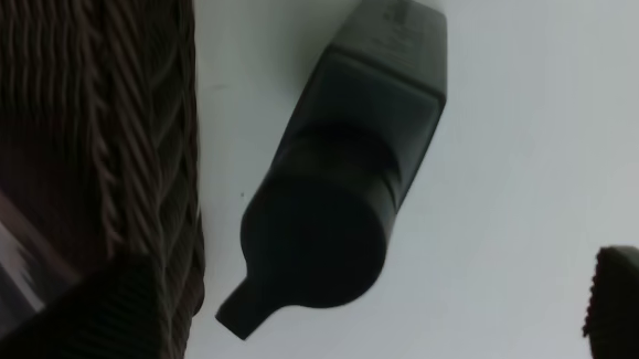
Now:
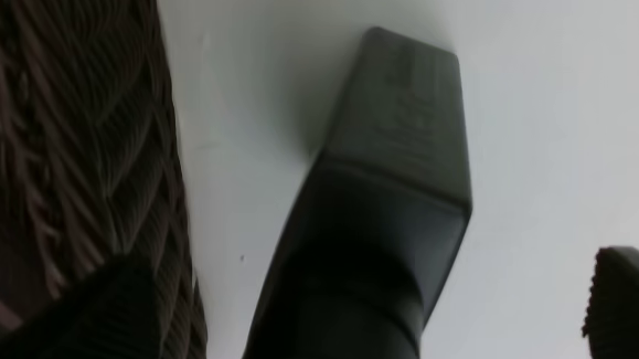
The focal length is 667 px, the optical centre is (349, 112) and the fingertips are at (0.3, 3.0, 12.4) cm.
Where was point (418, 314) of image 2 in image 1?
[396, 185]
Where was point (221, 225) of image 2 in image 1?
[226, 163]
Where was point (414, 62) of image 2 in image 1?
[408, 10]
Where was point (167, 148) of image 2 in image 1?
[187, 81]
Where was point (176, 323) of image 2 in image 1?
[180, 244]
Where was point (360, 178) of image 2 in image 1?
[359, 67]
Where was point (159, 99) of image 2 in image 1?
[183, 36]
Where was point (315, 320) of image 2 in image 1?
[316, 158]
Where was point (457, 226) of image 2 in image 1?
[433, 113]
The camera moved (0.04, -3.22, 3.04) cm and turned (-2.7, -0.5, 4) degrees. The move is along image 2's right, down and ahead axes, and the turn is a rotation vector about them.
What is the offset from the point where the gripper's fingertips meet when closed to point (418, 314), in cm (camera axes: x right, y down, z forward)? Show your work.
In image 1: (396, 185)
Lens distortion: small
With the camera's turn undone = (396, 185) rotated by (2.7, 0.5, -4) degrees = (406, 150)
Shift in y = 150 - 314 = -164 px
Pixels from centre = 150 - 112 = 38 px
Depth = (focal length * move down - pixels from centre * move ahead) / shift = (667 * (-3.22) - 38 * 3.04) / (-164) = (-2147.74 - 115.52) / (-164) = -2263.26 / (-164) = 13.8 cm
Right of the camera = (x - centre x) * depth / focal length = (418 - 349) * 13.8 / 667 = 1.4 cm
Down from the camera = (y - centre y) * depth / focal length = (314 - 112) * 13.8 / 667 = 4.2 cm
Offset = (right, down, depth) - fingertips = (1.4, 4.2, 13.8) - (0.3, 3.0, 12.4) = (1.1, 1.2, 1.4) cm
Is that point where the fingertips would close? maybe
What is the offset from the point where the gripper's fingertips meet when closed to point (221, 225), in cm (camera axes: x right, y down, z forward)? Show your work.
In image 1: (226, 163)
Lens distortion: small
With the camera's turn undone = (226, 163) rotated by (2.7, 0.5, -4) degrees = (235, 140)
Shift in y = 140 - 225 = -85 px
Pixels from centre = 140 - 112 = 28 px
Depth = (focal length * move down - pixels from centre * move ahead) / shift = (667 * (-3.22) - 28 * 3.04) / (-85) = (-2147.74 - 85.12) / (-85) = -2232.86 / (-85) = 26.3 cm
Right of the camera = (x - centre x) * depth / focal length = (221 - 349) * 26.3 / 667 = -5.0 cm
Down from the camera = (y - centre y) * depth / focal length = (225 - 112) * 26.3 / 667 = 4.5 cm
Offset = (right, down, depth) - fingertips = (-5.0, 4.5, 26.3) - (0.3, 3.0, 12.4) = (-5.3, 1.5, 13.9) cm
Is that point where the fingertips would close? no
